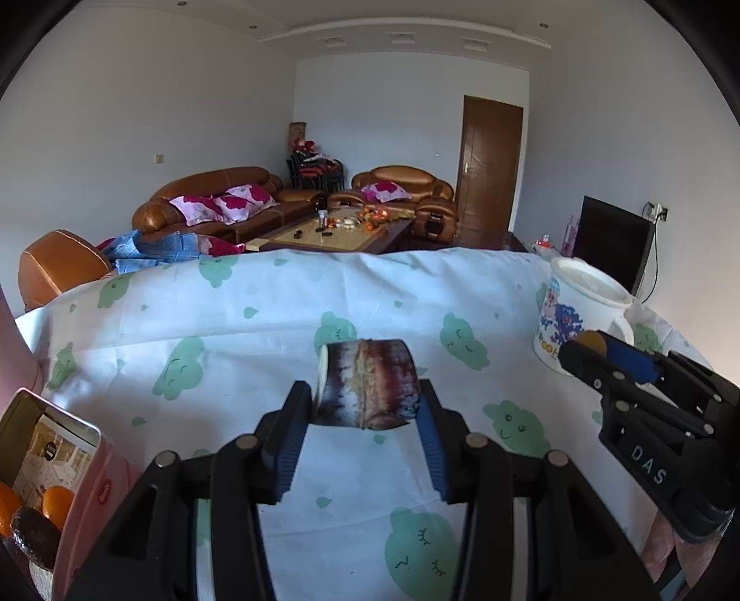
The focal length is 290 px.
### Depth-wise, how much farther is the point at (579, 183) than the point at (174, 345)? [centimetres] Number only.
156

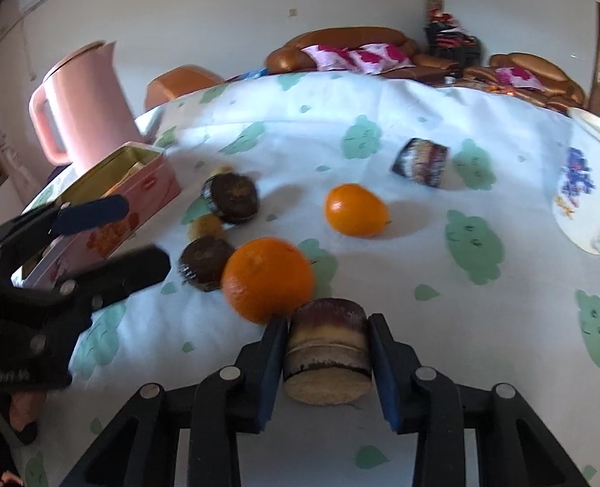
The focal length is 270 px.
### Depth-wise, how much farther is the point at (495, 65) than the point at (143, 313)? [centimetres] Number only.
204

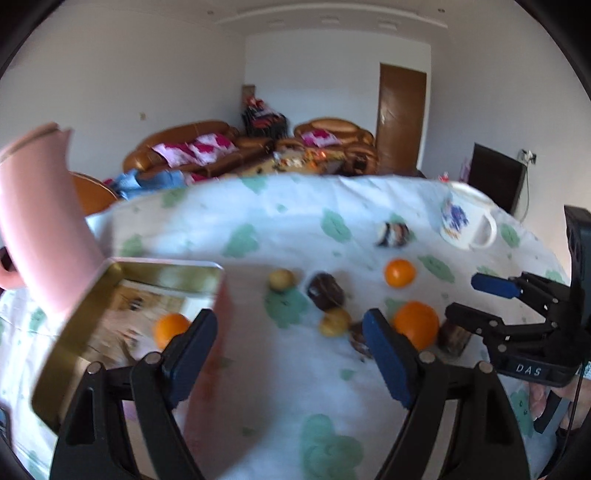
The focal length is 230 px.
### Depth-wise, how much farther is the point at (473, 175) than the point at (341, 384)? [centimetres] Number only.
120

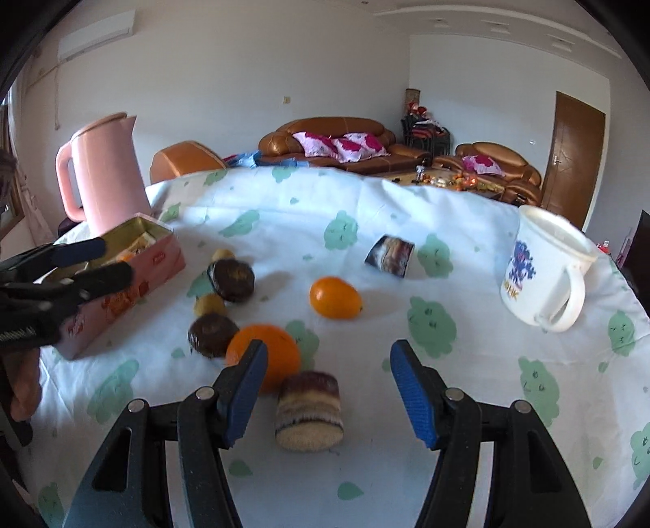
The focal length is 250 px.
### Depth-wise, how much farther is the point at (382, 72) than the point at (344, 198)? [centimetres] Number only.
249

